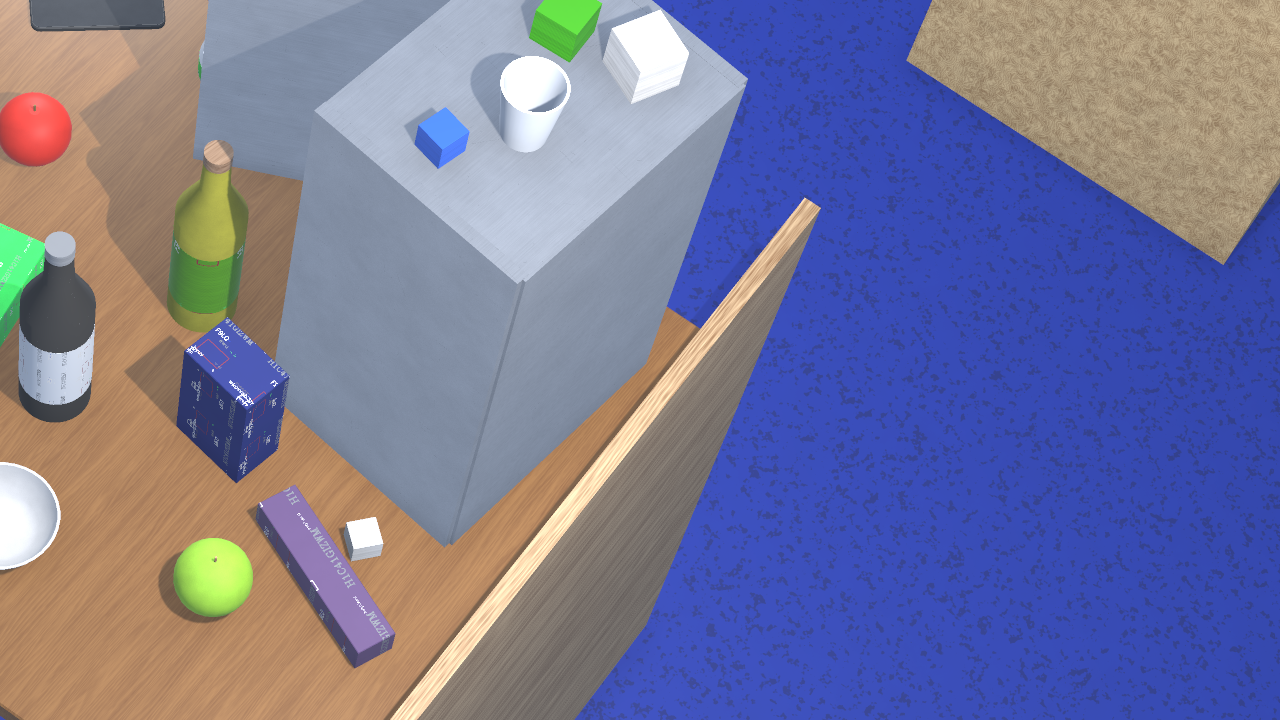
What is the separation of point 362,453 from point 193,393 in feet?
0.631

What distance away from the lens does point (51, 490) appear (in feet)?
10.928

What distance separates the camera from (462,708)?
10.452 ft

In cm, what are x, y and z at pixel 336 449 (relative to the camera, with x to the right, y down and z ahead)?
(-32.4, 9.6, 344.4)

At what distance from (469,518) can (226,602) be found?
28.0 cm

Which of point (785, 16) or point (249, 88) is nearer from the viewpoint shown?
point (249, 88)

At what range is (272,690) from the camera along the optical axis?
129.99 inches

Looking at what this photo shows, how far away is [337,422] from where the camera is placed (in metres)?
3.399

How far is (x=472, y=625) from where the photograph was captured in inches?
119.22

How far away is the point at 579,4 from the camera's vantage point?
10.020 feet

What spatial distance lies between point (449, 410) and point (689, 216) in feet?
1.040

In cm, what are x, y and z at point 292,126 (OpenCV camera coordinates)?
(-37.9, -25.5, 351.4)

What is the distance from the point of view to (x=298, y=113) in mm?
3492

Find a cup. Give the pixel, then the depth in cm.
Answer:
(531, 101), 302.2 cm

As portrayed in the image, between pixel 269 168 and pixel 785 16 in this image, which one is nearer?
pixel 269 168

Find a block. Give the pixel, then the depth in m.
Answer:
(645,56), 3.028 m

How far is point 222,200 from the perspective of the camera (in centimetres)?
330.3

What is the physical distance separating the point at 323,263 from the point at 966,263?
1.596 meters

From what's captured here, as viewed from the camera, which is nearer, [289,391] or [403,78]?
[403,78]
